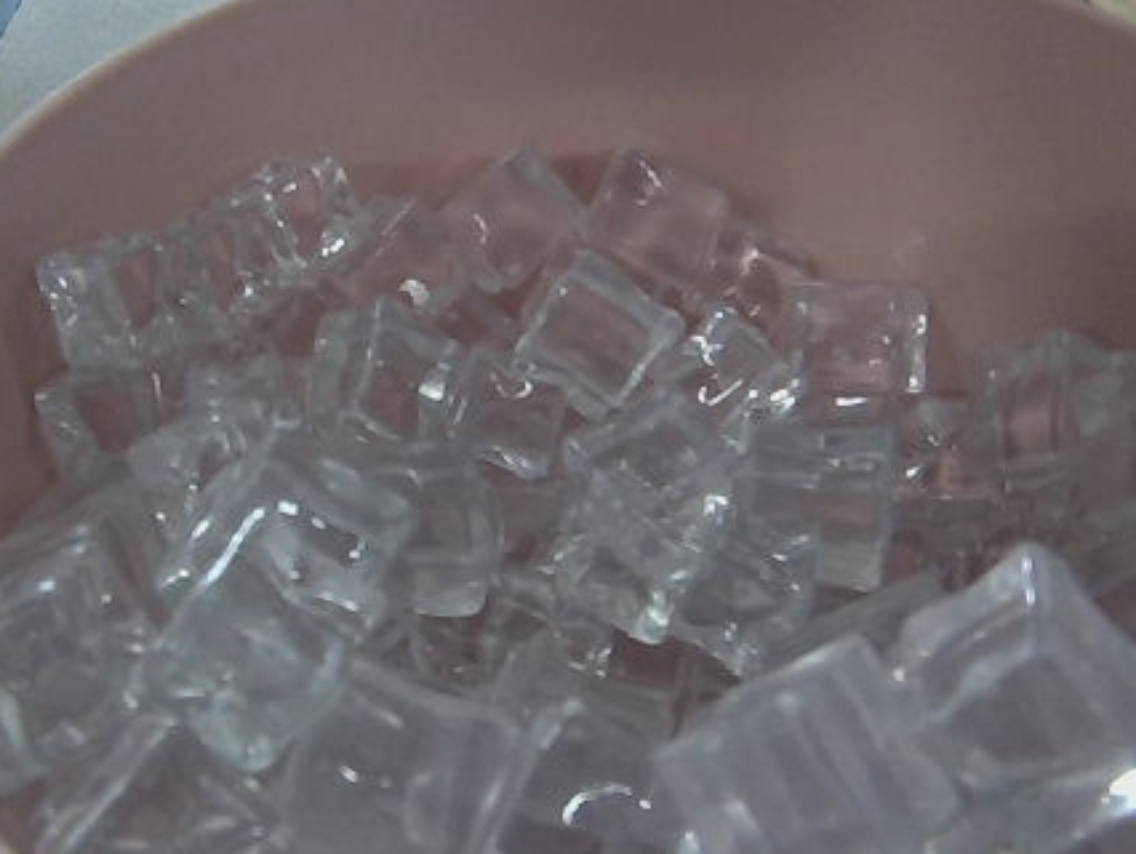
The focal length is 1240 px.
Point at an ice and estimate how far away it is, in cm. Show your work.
Location: (812, 799)
Edge pixels: (704, 853), (912, 740)
Span in pixels = √((912 − 704)² + (853 − 740)²) = 237 px
Real span ≈ 2.6 cm
Distance from the camera = focal length × real span ÷ span in pixels = 1240 × 2.6 ÷ 237 = 13.6 cm
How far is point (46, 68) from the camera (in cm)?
38.9
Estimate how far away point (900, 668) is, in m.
0.142
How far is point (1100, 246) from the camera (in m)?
0.201
